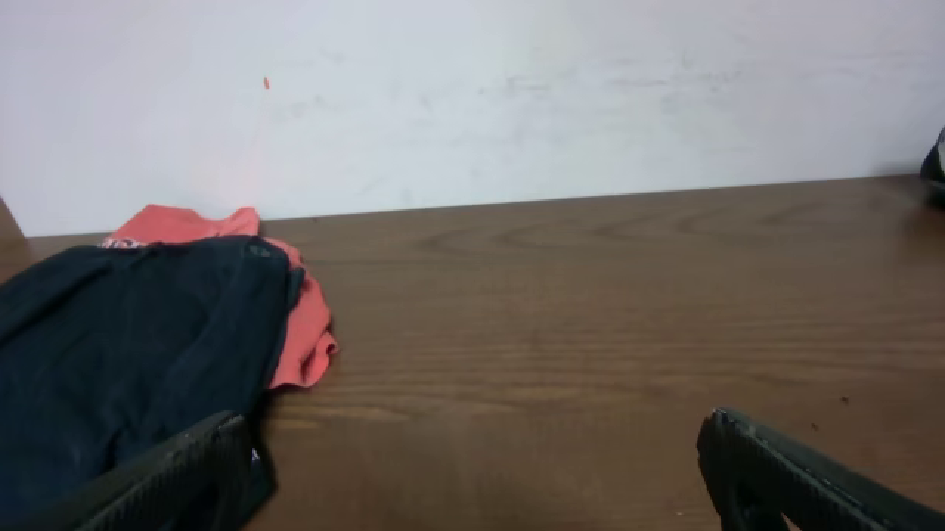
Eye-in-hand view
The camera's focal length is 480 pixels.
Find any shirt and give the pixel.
303,319
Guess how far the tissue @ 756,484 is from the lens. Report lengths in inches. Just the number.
can't see any tissue
